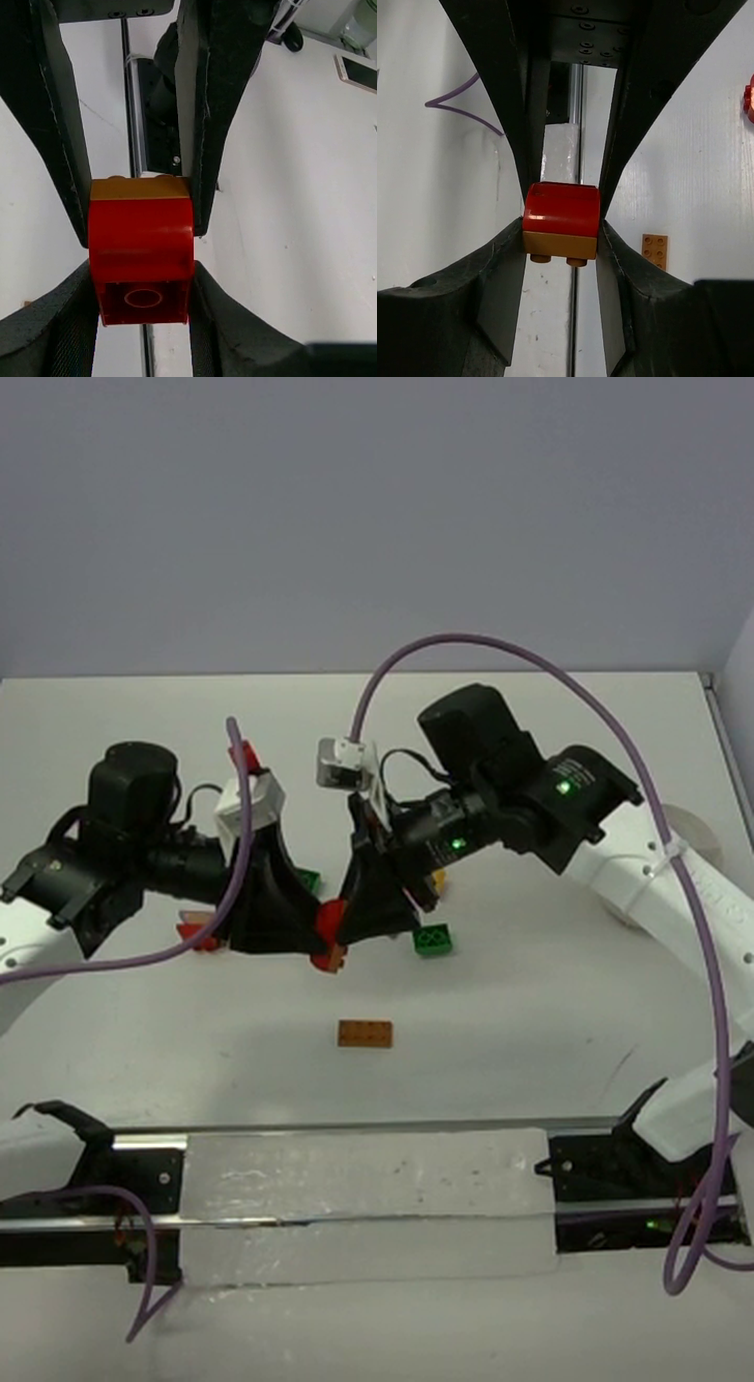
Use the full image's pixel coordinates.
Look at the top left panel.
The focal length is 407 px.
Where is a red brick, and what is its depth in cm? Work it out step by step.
Position in the image: (141, 243)
Opposite edges: (88, 251), (192, 251)
Size in pixels = 192 − 88 = 104 px
Real size ≈ 3.1 cm
Depth = focal length × real size ÷ size in pixels = 407 × 3.1 ÷ 104 = 12.1 cm
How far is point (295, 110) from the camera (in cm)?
71.0
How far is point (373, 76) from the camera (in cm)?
86.3
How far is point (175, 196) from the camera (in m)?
0.12
